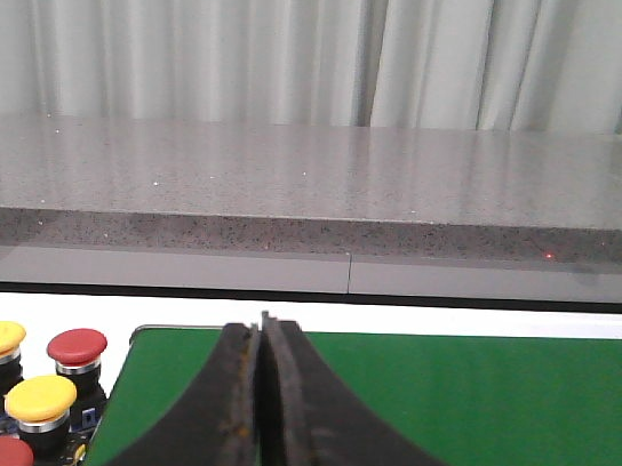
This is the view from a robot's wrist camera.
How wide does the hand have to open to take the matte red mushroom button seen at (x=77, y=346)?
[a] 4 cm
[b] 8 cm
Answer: a
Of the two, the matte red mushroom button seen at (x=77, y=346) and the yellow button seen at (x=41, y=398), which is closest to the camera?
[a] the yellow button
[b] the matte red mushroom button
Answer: a
